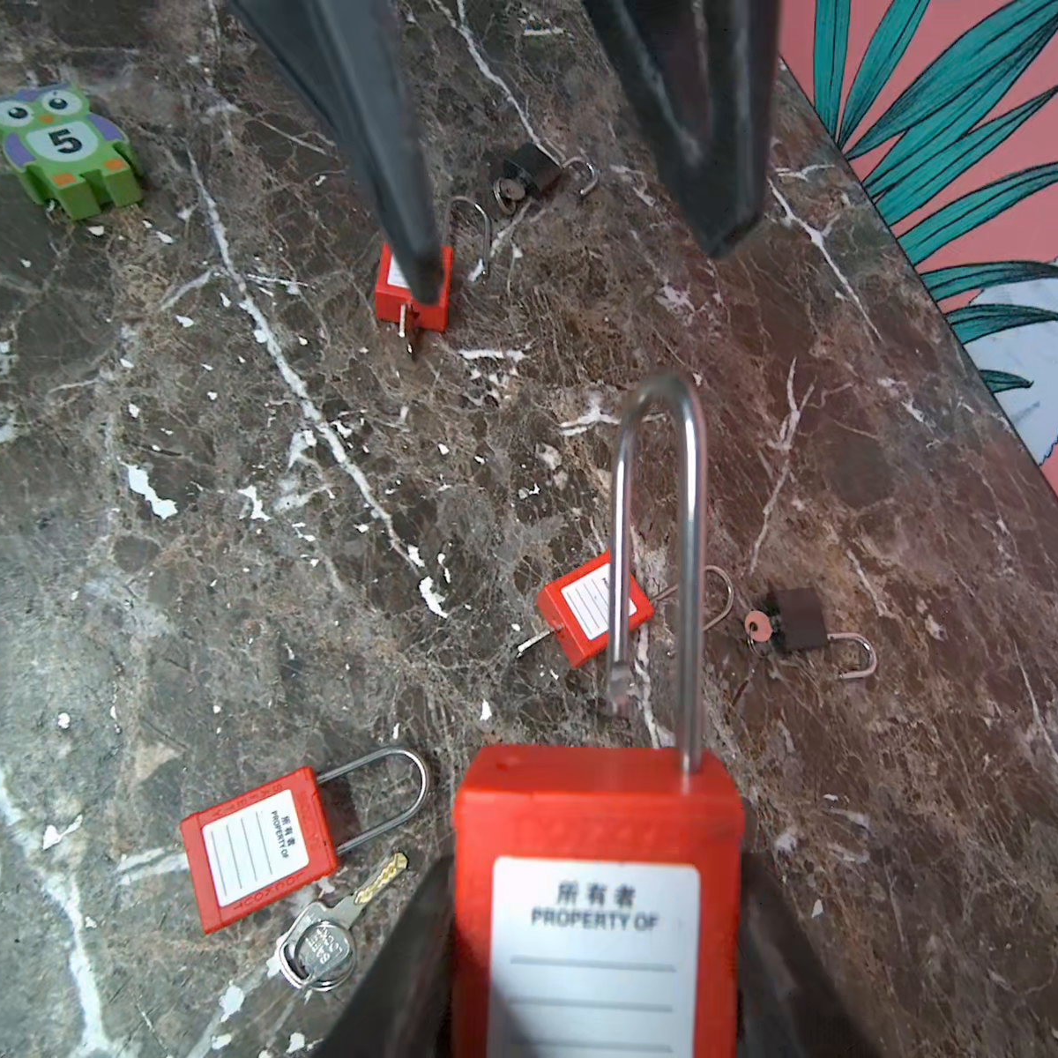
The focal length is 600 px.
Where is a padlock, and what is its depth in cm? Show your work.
Pixel: (256, 843)
Endpoints: (283, 778), (326, 875)
Span in the image = sqrt((326 - 283)**2 + (875 - 778)**2) = 106 px
Real span ~ 3.8 cm
Depth = focal length * real span / span in the image = 600 * 3.8 / 106 = 21.5 cm
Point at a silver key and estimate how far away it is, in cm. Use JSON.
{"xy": [321, 967], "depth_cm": 6.8}
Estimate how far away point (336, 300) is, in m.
0.342
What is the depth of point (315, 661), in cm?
26.7
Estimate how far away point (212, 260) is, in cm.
33.0
